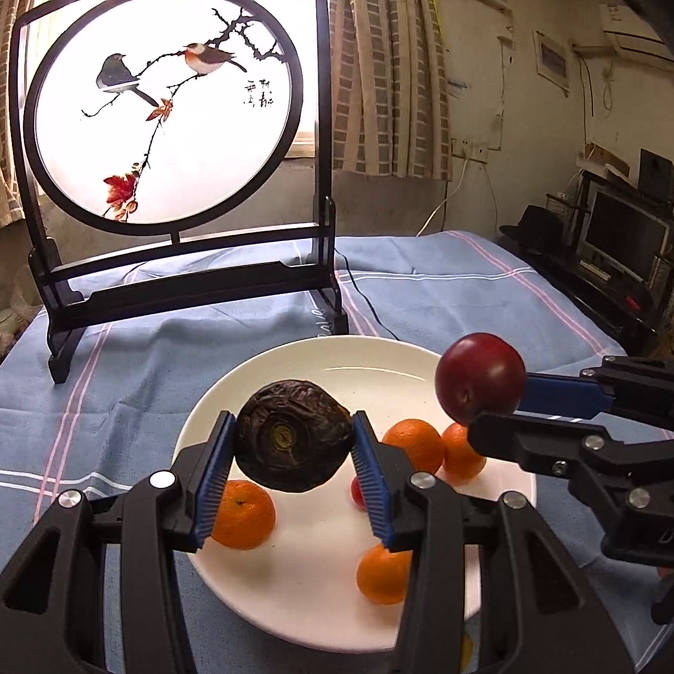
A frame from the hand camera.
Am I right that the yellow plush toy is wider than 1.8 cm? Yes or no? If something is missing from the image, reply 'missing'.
missing
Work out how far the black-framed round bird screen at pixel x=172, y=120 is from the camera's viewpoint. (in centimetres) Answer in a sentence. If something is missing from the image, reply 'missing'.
In this image, the depth of the black-framed round bird screen at pixel x=172, y=120 is roughly 24.5 cm.
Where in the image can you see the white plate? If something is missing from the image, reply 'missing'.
x=327, y=358
